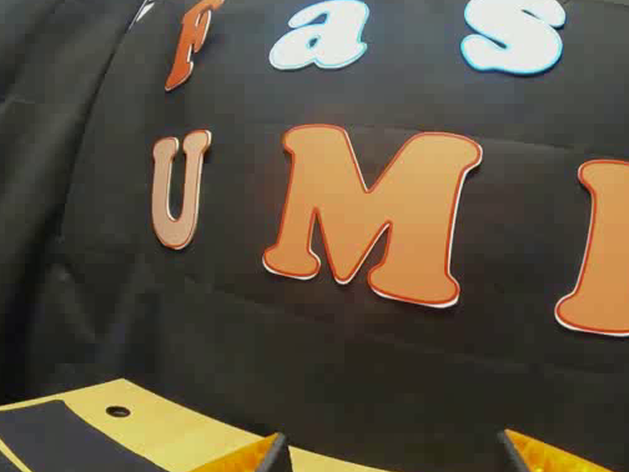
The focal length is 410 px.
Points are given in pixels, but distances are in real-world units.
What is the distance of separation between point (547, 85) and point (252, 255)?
64.5cm

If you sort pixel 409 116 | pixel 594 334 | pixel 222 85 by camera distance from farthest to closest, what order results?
pixel 222 85, pixel 409 116, pixel 594 334

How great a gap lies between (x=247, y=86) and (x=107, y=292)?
722mm

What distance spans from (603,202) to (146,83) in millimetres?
1152

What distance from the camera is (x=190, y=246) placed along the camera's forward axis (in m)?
0.866

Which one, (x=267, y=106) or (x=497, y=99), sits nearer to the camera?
(x=497, y=99)

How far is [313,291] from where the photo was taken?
72.0 centimetres

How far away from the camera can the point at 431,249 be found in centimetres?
62.0

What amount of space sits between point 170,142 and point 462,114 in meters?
0.673

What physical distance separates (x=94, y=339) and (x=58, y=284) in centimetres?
23.4

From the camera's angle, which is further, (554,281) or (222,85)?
(222,85)

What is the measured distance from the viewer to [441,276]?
611 mm

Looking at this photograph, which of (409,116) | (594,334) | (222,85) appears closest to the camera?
(594,334)

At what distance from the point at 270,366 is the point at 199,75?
30.65 inches

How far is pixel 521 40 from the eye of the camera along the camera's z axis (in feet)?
1.833

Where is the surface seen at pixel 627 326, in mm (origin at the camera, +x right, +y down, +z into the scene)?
(480, 155, 468)

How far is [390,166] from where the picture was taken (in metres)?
0.660

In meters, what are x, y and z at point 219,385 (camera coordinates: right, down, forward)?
(-0.226, 0.369, 0.825)

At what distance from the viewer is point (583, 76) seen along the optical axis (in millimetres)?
509

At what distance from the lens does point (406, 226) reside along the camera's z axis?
2.102 feet

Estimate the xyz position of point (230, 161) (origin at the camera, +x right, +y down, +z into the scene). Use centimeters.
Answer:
(-18.1, -17.7, 82.4)

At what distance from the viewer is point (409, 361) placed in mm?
631

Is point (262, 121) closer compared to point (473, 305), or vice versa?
point (473, 305)
